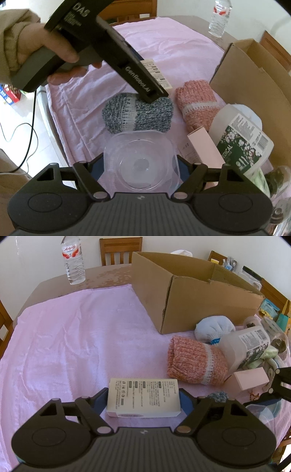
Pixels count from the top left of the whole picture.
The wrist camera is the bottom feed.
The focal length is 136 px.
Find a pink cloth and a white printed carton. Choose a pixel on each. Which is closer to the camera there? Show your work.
Pink cloth: at (72, 344), depth ≈ 18.7 cm
White printed carton: at (143, 396), depth ≈ 12.5 cm
Compare the depths: 12.5 < 18.7
Answer: white printed carton
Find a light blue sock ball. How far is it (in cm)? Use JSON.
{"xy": [214, 328], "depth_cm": 19.5}
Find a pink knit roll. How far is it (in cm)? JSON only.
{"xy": [196, 359], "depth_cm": 15.3}
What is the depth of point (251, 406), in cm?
11.6
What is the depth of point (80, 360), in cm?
17.3
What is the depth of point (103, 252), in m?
0.830
